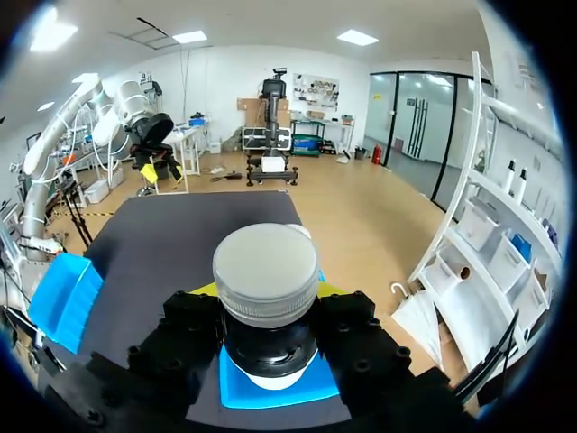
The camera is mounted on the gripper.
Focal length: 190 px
Need to know the nearer one: the spot at 250,131 or the spot at 174,186.

spot at 174,186

depth from camera for the spot at 359,71
Use m. Just the number.

3.40

Camera-to-spot at 388,139 range (m)? Just the number.

3.52

In this picture, how far from the camera is the spot at 313,102 (m)? Just the number.

3.81

How far from the spot at 422,260 is the spot at 250,131 (m)? Just the number.

3.29

Does the spot at 340,199 sit beyond the 1 m mark from the camera?

yes

